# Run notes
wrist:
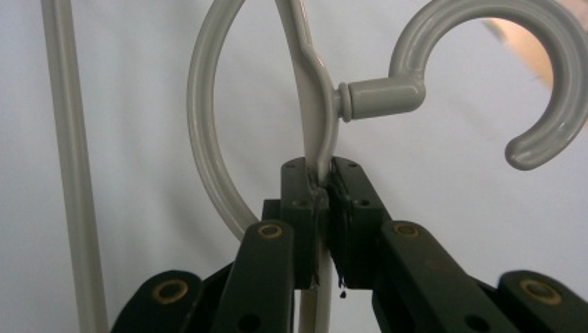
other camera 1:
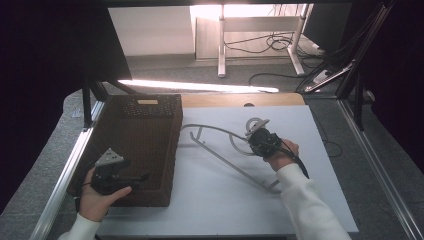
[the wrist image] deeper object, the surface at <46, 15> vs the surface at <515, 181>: The surface at <515, 181>.
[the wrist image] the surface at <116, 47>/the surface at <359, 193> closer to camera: The surface at <359, 193>.
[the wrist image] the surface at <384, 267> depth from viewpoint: 0.07 m.
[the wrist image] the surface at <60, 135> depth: 0.15 m.
